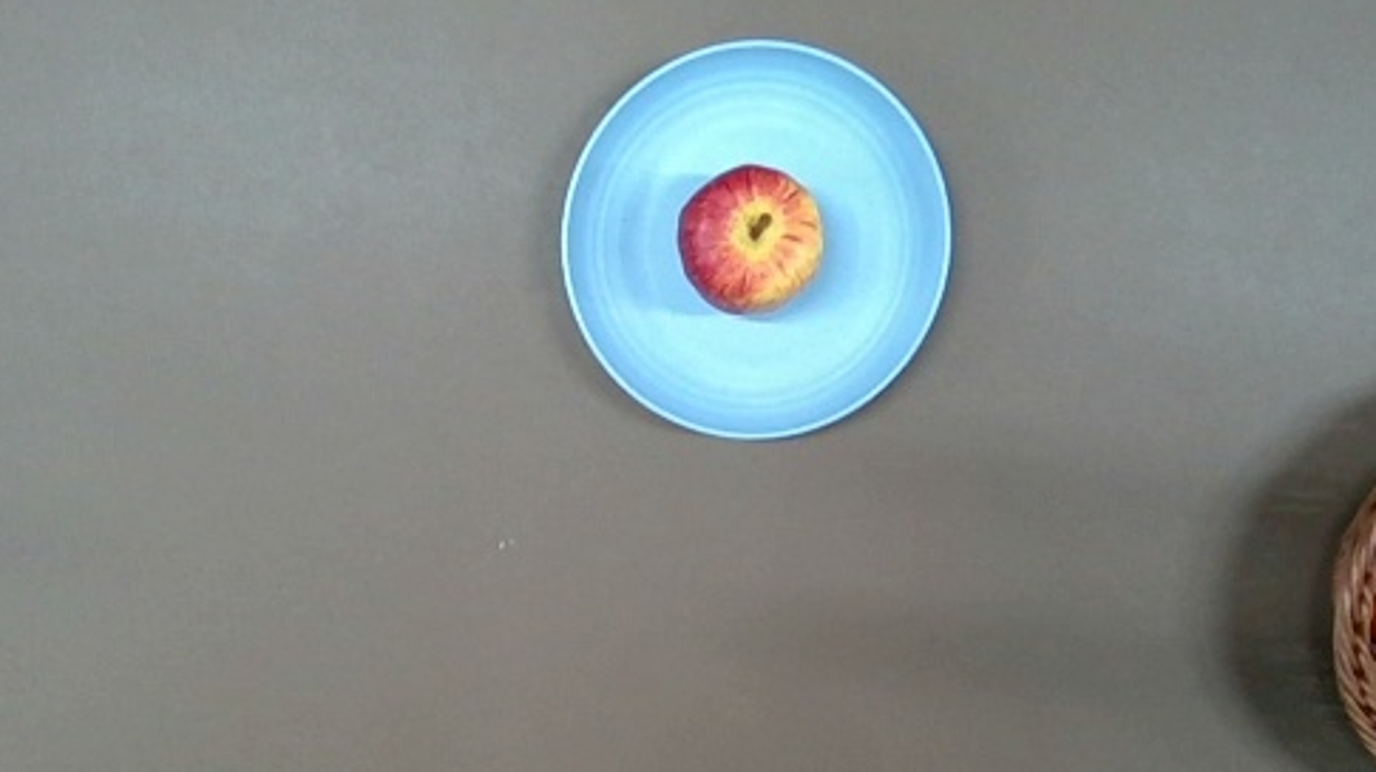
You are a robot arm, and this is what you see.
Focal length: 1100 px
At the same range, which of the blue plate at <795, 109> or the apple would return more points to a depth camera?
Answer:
The blue plate.
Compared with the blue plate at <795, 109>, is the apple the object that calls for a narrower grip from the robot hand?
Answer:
Yes.
